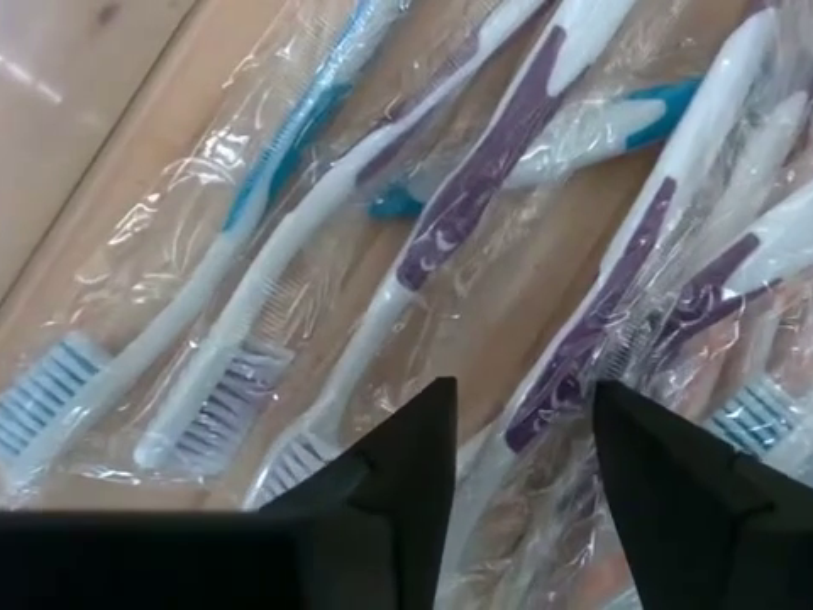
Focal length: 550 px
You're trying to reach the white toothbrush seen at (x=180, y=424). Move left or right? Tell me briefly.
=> Going by the photo, left.
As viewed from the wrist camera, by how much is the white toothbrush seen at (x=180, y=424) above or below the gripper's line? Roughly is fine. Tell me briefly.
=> Looks like 6 mm down.
